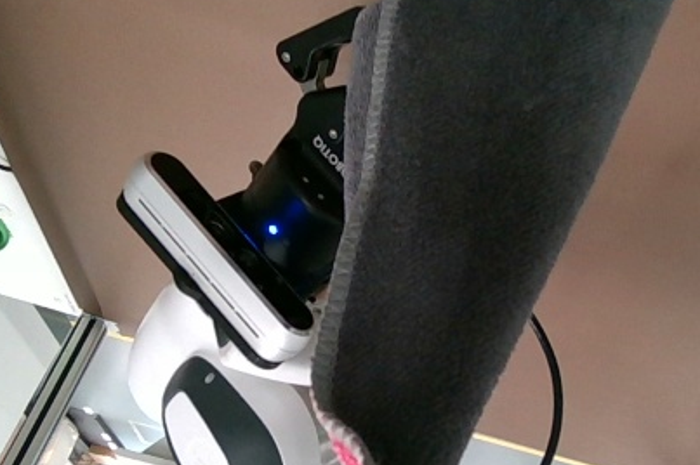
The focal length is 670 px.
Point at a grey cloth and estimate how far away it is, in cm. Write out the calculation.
Position in the image: (504, 45)
Edges: (347, 112), (577, 207)
Apparent span = √((577 - 347)² + (207 - 112)²) = 249 px
Physical span ≈ 6.4 cm
Depth = focal length · physical span / apparent span = 670 · 6.4 / 249 = 17.2 cm
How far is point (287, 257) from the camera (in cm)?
35.6
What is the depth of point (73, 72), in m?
0.667
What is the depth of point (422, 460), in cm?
16.1
